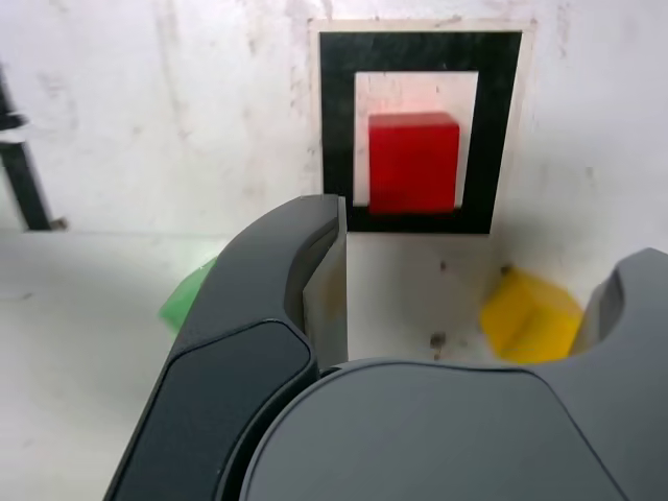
Q: Let me know the depth of the spot at pixel column 116, row 328. (Unit: inches)
A: roughly 11.2 inches
Q: What is the true 3D distance from the spot at pixel column 129, row 375 to the spot at pixel column 54, row 98 in inches?
A: roughly 7.7 inches
Q: the red cube near column 414, row 162 vs the spot at pixel column 129, row 375, which is further away
A: the spot at pixel column 129, row 375
Q: What depth does the camera see the spot at pixel column 61, row 342 at in inches?
A: roughly 11.6 inches
Q: What is the direct line distance between the spot at pixel column 132, row 430 and the red cube near column 414, row 162 in inches?
A: roughly 12.2 inches
Q: How much distance separates the camera from the spot at pixel column 435, row 290 in inches?
A: roughly 10.0 inches
Q: How far is the spot at pixel column 132, row 430 from me, looking through this camera in inches?
A: roughly 12.9 inches
